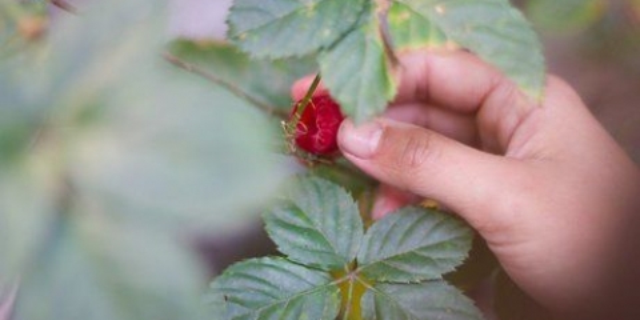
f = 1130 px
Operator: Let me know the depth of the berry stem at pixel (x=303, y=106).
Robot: About 33.1 cm.
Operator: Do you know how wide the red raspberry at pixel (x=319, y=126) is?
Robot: 1.6 cm
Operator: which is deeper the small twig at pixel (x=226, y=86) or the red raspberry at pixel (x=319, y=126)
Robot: The red raspberry sits farther back.
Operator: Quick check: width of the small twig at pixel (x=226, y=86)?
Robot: roughly 0.2 cm
